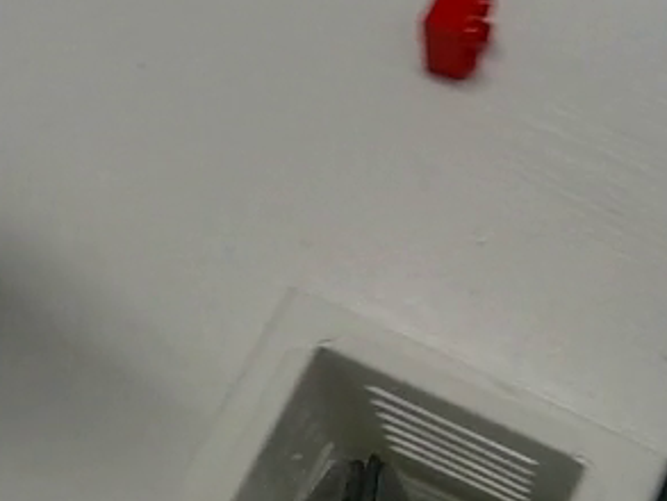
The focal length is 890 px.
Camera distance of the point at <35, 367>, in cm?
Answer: Roughly 38.9 centimeters.
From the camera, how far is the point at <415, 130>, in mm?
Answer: Roughly 413 millimeters.
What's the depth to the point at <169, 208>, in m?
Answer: Roughly 0.415 meters.
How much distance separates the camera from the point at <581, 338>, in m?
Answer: Roughly 0.355 meters.
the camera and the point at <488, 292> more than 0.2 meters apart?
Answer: Yes.
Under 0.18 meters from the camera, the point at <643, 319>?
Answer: No.
